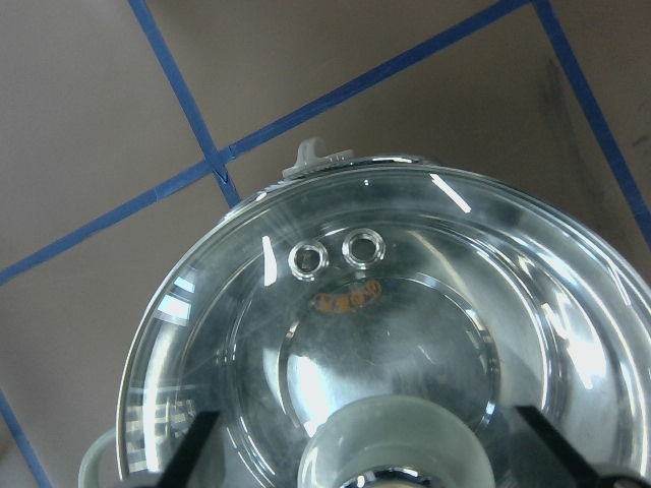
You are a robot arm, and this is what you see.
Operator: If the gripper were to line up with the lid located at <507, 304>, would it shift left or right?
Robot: The lid located at <507, 304>? right.
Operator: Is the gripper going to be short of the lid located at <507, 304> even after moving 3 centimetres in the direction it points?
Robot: yes
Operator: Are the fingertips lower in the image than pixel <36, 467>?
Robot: No.
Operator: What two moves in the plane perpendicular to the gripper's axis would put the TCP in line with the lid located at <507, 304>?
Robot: You'd move 7.3 centimetres right and 2.4 centimetres up.
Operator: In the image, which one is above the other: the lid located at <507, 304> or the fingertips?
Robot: In the image, the lid located at <507, 304> is above the fingertips.
